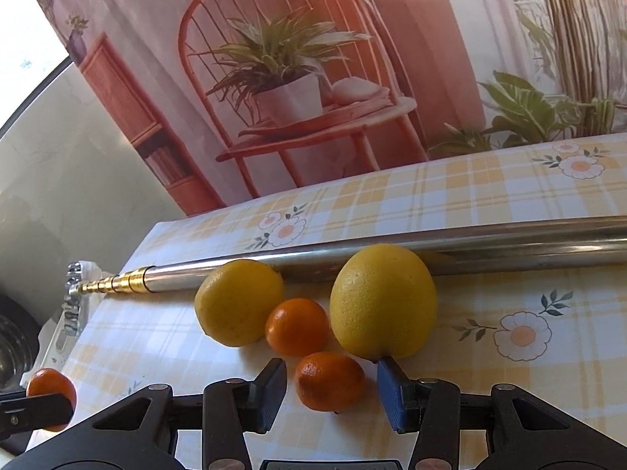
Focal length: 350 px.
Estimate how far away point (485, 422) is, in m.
0.08
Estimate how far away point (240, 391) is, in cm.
9.6
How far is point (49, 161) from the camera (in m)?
0.86
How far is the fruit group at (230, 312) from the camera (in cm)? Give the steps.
Physical span ≈ 5.9 cm
Edges: (215, 340), (258, 262)
Span in the image = sqrt((258 - 215)^2 + (340 - 262)^2) = 89 px
Distance = focal length * physical span / span in the image = 350 * 5.9 / 89 = 23.2 cm
